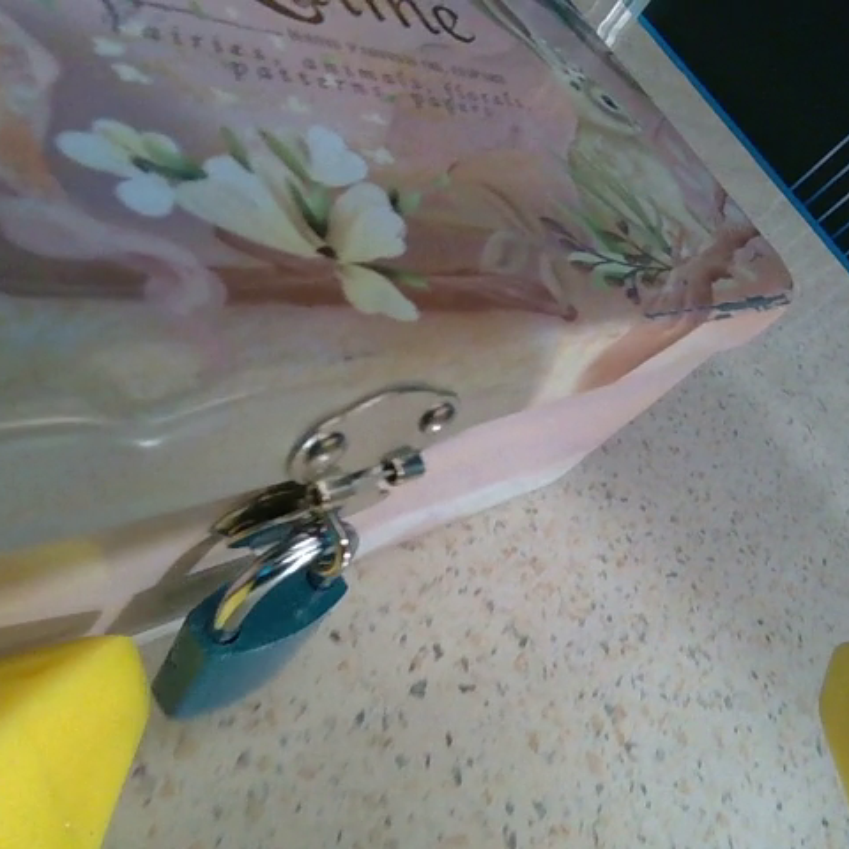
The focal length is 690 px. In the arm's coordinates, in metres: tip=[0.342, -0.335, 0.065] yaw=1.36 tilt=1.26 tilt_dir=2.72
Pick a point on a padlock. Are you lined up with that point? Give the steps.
Padlock: pixel (252, 634)
Spot straight below the gripper: (327, 767)
Offset right in the image ~ -0.027 m
Offset up in the image ~ 0.007 m
Image right, in the arm's axes = (cos(yaw), sin(yaw)) = (cos(1.36), sin(1.36)) = (0.209, 0.978)
Image up, in the arm's axes = (-sin(yaw), cos(yaw)) = (-0.978, 0.209)
Move = offset right * image right + offset up * image up = -0.027 * (0.209, 0.978) + 0.007 * (-0.978, 0.209) = (-0.012, -0.025) m
Target = tip + move = (0.342, -0.335) + (-0.012, -0.025) = (0.330, -0.360) m
Distance to move = sqrt((-0.012)**2 + (-0.025)**2) = 0.028 m
Lined up (within 0.02 m)? 0.028 >= 0.02, so no
